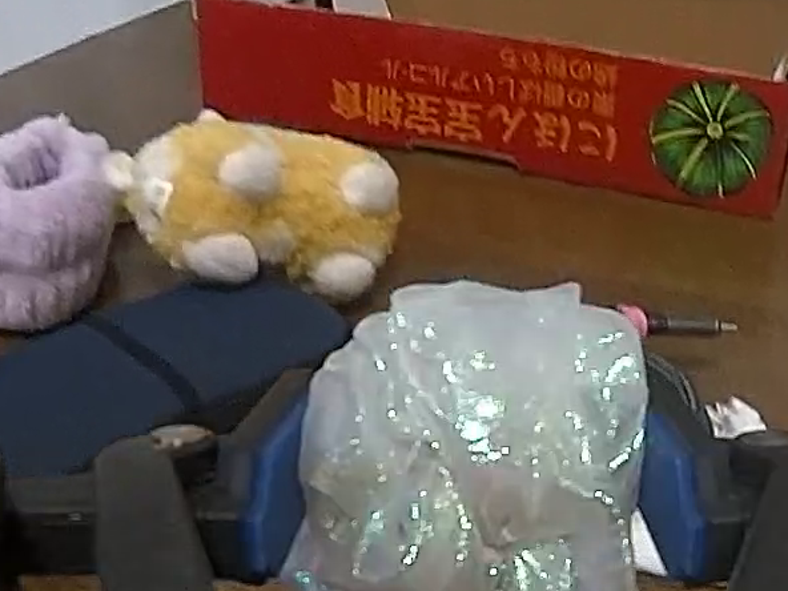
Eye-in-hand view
Input: In a 1x2 grid whose cells are indexed by increasing x, which cell contains the plush toy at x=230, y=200, column 0 or column 1?
Output: column 0
Input: Would the plush toy appear on the left or right if this photo were shown mirrored?
Output: right
